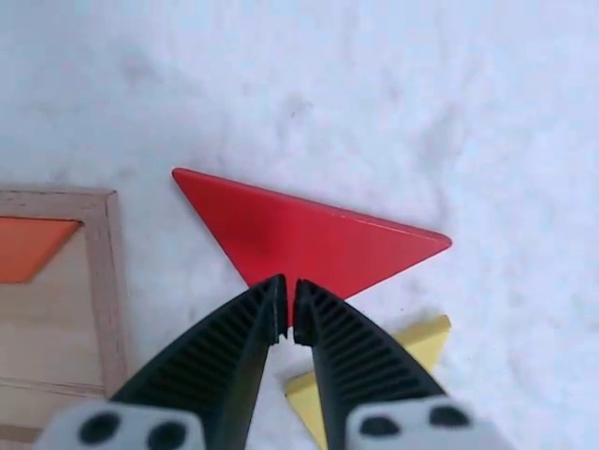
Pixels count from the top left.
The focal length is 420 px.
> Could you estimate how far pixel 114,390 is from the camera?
6.7 inches
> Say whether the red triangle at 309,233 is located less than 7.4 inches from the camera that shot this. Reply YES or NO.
YES
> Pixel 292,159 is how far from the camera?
5.5 inches
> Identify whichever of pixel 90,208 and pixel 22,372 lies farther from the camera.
Pixel 22,372
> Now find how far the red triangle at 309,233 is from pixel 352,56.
2.2 inches
